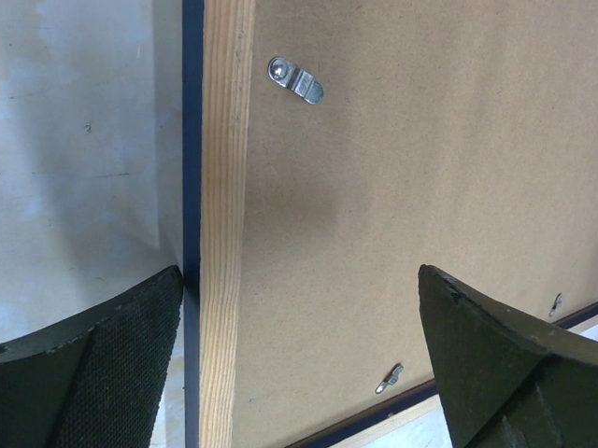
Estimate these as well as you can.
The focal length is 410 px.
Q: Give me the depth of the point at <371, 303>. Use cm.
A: approx. 21.2 cm
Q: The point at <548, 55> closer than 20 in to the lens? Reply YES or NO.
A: YES
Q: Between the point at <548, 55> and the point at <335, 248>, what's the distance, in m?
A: approx. 0.155 m
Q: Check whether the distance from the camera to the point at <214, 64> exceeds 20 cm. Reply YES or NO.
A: NO
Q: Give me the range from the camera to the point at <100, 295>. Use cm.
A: approx. 14.1 cm
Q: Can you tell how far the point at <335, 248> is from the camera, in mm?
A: approx. 183 mm
